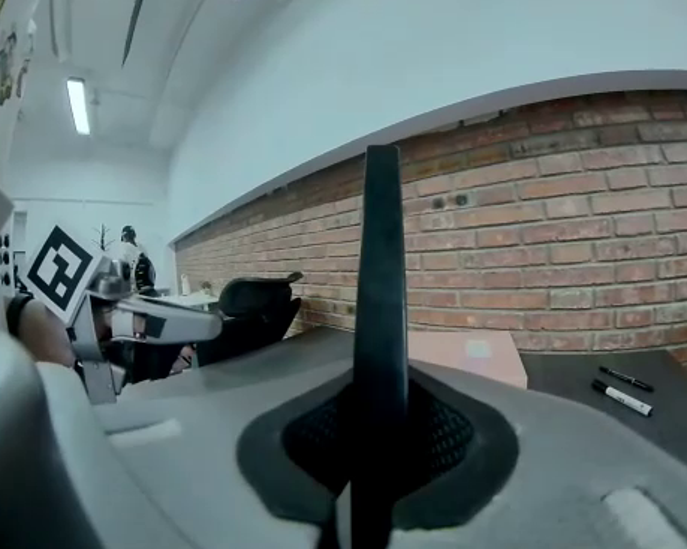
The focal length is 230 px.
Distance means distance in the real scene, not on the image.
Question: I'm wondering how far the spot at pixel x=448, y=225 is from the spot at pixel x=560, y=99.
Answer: around 48.5 cm

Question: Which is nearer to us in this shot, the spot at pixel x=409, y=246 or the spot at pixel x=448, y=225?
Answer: the spot at pixel x=448, y=225

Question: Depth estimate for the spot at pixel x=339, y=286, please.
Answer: around 91.5 cm

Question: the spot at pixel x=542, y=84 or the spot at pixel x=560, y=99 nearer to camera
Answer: the spot at pixel x=542, y=84

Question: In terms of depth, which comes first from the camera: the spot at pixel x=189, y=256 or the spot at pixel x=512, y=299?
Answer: the spot at pixel x=512, y=299

